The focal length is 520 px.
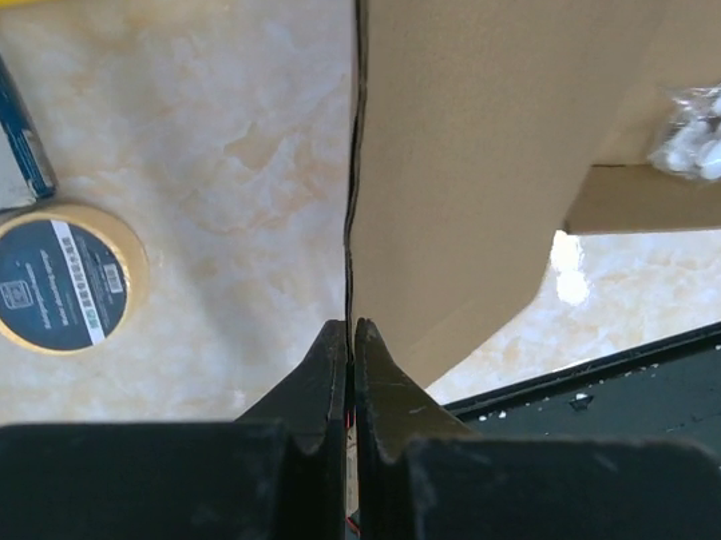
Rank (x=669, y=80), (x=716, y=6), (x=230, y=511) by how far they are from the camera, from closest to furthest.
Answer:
1. (x=230, y=511)
2. (x=716, y=6)
3. (x=669, y=80)

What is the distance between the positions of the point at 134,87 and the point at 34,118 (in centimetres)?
7.4

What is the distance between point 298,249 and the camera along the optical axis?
0.39 metres

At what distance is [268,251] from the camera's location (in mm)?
390

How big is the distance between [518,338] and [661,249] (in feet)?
0.43

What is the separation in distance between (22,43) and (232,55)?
14.0 cm

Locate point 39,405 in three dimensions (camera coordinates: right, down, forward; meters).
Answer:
(-0.260, 0.110, 0.415)

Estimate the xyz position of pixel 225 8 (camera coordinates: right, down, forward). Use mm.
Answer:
(-90, -174, 343)

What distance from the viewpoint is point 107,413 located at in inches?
16.53

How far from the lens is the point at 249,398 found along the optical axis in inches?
16.67

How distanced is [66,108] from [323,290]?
8.73 inches

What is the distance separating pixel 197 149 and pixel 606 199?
0.29 m

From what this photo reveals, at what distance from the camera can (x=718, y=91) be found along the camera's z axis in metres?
0.34

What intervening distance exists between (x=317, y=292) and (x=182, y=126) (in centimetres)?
15.4

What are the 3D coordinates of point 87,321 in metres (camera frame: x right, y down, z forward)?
(-0.189, 0.036, 0.356)

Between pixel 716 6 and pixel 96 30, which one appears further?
pixel 96 30

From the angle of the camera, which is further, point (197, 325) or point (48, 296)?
point (197, 325)

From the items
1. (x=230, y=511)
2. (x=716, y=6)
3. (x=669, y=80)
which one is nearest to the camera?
(x=230, y=511)

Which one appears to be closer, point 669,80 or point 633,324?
point 669,80

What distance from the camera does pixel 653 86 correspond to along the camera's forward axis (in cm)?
34.4

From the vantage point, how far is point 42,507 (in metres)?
0.03

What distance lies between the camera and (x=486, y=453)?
33 millimetres

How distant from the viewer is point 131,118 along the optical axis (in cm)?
35.8
